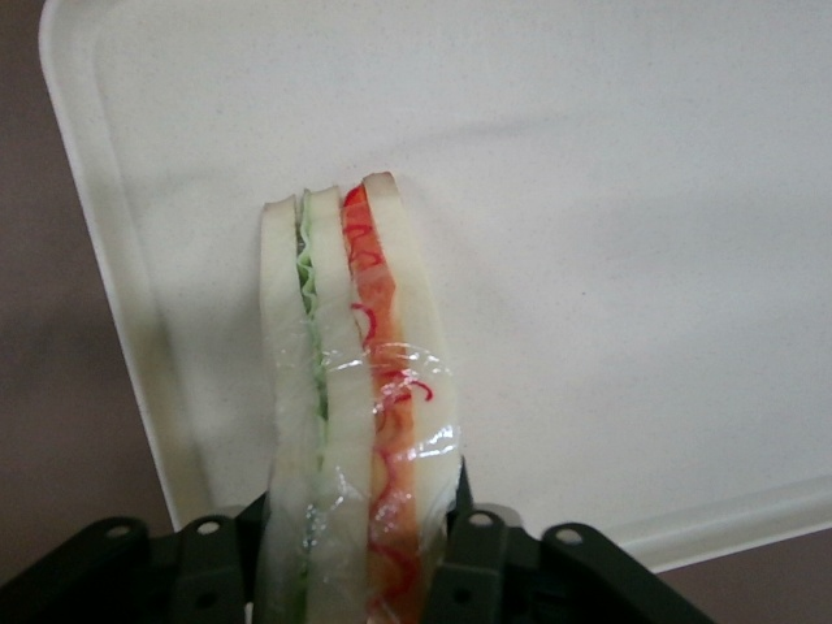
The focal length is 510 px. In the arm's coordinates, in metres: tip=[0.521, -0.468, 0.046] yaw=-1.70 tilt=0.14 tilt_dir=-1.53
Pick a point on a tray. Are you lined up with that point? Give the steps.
Tray: at (611, 165)
Going straight down, the gripper lands at: (382, 480)
Gap right in the picture ≈ 0.097 m
Gap up in the picture ≈ 0.106 m
Picture right, in the arm's axes = (cos(yaw), sin(yaw)) = (cos(-1.70), sin(-1.70)) = (-0.129, -0.992)
Picture up, in the arm's axes = (-sin(yaw), cos(yaw)) = (0.992, -0.129)
Move = gap right · picture right + gap up · picture up = 0.097 · (-0.129, -0.992) + 0.106 · (0.992, -0.129) = (0.093, -0.110) m
Target = tip + move = (0.521, -0.468) + (0.093, -0.110) = (0.614, -0.578) m
Length of the move = √(0.093² + (-0.110)²) = 0.144 m
Lined up (within 0.02 m)? 0.144 ≥ 0.02, so no
